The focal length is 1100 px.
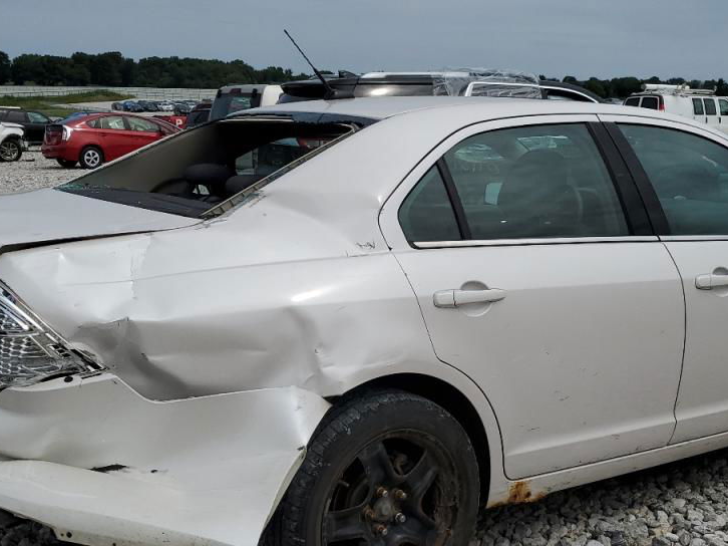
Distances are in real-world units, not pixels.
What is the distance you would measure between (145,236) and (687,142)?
2207 millimetres

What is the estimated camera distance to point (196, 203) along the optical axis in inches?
142

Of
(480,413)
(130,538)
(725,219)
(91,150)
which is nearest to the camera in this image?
(130,538)

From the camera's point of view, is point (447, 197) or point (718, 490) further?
point (718, 490)

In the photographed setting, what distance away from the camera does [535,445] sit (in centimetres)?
355

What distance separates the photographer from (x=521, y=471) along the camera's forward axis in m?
3.55

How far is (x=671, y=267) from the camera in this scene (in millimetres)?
3839

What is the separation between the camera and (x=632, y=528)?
407 centimetres

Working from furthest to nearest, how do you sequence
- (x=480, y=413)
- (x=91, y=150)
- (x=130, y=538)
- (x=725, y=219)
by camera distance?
1. (x=91, y=150)
2. (x=725, y=219)
3. (x=480, y=413)
4. (x=130, y=538)

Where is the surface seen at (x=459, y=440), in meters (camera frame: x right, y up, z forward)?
(0.29, -0.51, 3.31)

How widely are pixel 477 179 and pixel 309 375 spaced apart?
0.98 meters

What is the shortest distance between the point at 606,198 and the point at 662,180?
0.31 m

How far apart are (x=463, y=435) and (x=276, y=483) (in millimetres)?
697

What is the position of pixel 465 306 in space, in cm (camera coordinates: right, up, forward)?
(31, -10, 331)

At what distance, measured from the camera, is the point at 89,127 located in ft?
82.5

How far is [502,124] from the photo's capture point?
3733mm

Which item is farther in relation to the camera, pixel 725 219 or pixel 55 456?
pixel 725 219

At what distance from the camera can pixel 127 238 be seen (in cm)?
305

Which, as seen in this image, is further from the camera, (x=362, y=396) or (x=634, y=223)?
(x=634, y=223)

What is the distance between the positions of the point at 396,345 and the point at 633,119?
5.03ft

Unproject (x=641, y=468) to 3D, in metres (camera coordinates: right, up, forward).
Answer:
(1.01, -0.71, 3.93)

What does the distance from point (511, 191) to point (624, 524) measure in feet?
4.61

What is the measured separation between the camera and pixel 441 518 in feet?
11.1
